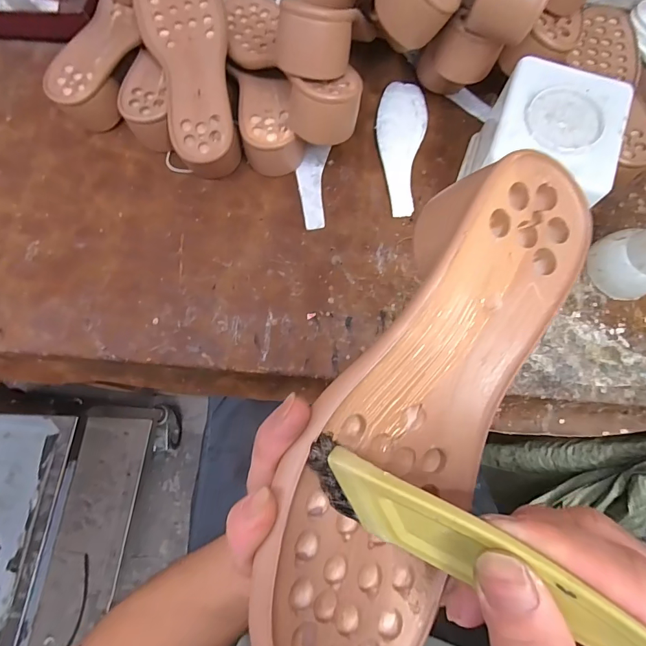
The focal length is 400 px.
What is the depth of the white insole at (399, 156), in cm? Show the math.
Edge pixels: (415, 84), (394, 218)
Physical size ≈ 15.2 cm
Size in the image = √((415 − 394)² + (218 − 84)²) = 136 px
Distance from the camera = focal length × physical size / size in the image = 400 × 15.2 / 136 = 44.7 cm
